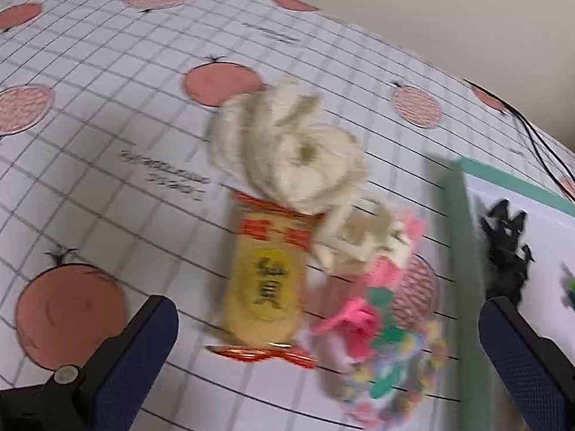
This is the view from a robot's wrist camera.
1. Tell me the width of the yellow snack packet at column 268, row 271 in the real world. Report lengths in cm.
Approx. 3.7 centimetres.
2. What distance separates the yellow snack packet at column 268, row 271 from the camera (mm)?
Approx. 178 millimetres.
